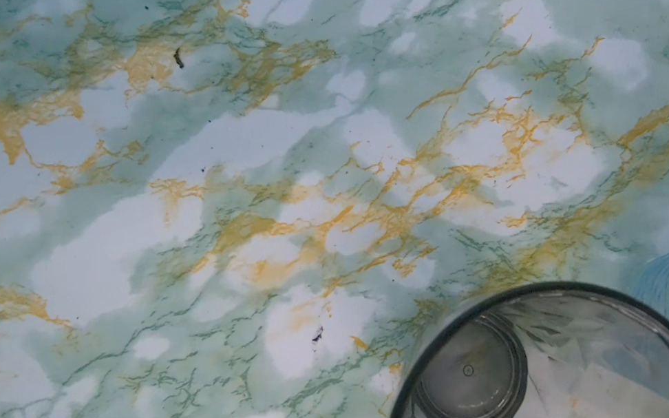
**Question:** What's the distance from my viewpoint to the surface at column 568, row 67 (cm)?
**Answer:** About 24.4 cm

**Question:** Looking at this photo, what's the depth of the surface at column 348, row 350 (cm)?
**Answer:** About 23.9 cm

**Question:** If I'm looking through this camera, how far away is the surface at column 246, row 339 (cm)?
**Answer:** About 24.6 cm

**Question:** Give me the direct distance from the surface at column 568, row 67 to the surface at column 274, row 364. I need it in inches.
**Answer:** About 8.5 in

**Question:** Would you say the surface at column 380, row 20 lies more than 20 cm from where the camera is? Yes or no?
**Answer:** Yes

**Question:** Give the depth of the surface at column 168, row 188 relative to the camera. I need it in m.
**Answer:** About 0.261 m

